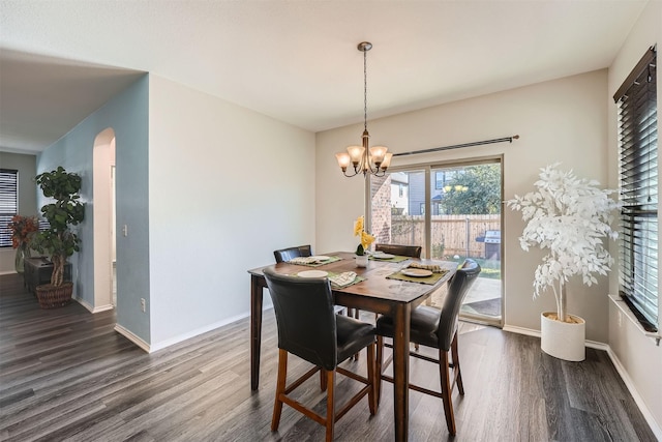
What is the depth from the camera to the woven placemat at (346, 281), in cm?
191.2
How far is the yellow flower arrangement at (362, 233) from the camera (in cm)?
235.5
